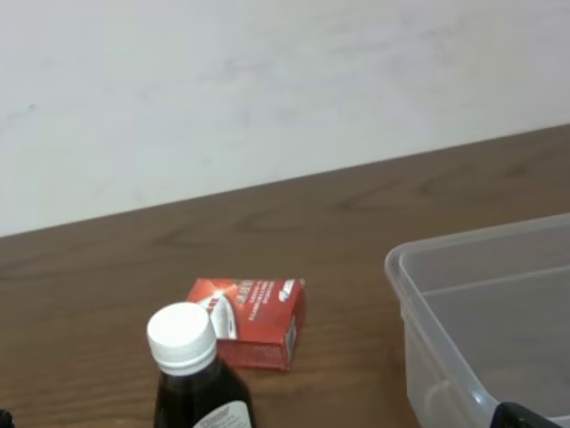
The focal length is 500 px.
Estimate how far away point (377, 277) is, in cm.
41.5
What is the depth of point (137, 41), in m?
0.513
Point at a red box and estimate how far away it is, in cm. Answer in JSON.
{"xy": [255, 306], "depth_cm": 35.1}
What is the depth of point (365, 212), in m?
0.515
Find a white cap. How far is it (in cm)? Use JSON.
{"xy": [180, 326], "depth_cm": 22.2}
